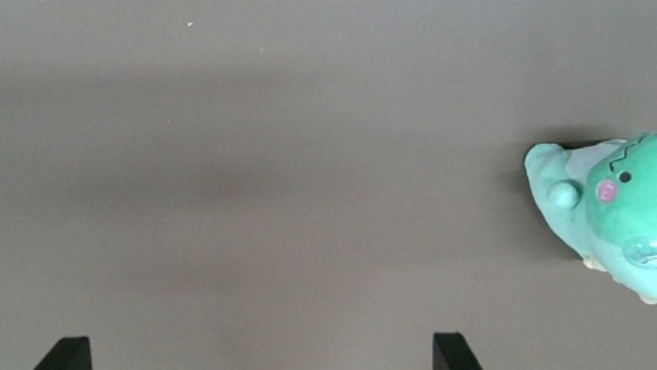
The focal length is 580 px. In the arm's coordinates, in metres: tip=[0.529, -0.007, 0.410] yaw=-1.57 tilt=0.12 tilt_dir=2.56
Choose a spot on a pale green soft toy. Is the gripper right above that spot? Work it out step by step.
Pale green soft toy: pixel (648, 205)
Where the gripper would land: (313, 104)
Offset right in the picture ≈ 0.240 m
Offset up in the picture ≈ -0.046 m
Picture right, in the arm's axes = (cos(yaw), sin(yaw)) = (cos(-1.57), sin(-1.57)) = (0.001, -1.000)
Picture up, in the arm's axes = (-sin(yaw), cos(yaw)) = (1.000, 0.001)
Move = offset right × picture right + offset up × picture up = 0.240 × (0.001, -1.000) + (-0.046) × (1.000, 0.001) = (-0.046, -0.240) m
New position = tip + move = (0.529, -0.007) + (-0.046, -0.240) = (0.483, -0.247) m
Length of the move = √((-0.046)² + (-0.240)²) = 0.244 m
Lined up (within 0.02 m)? 0.244 ≥ 0.02, so no
